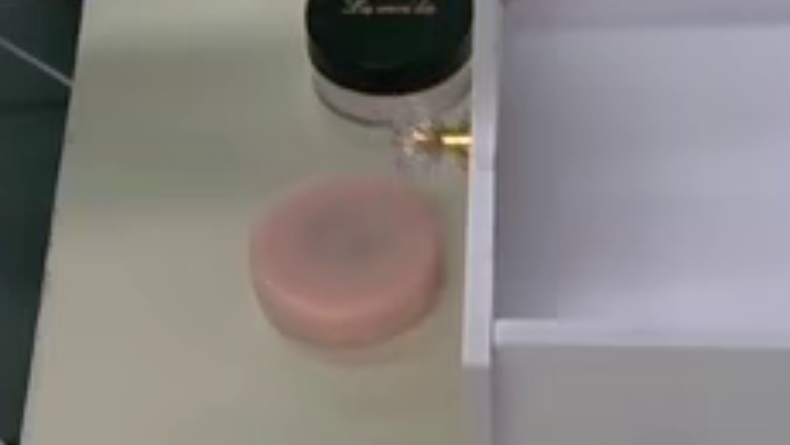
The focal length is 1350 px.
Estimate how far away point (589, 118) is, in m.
0.299
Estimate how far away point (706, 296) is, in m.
0.269
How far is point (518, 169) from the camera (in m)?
0.293
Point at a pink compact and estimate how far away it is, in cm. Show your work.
Location: (350, 251)
Edge pixels: (251, 261), (439, 261)
Size in pixels = 439 − 251 = 188 px
Real size ≈ 5.1 cm
Distance from the camera = focal length × real size ÷ size in pixels = 1350 × 5.1 ÷ 188 = 36.6 cm
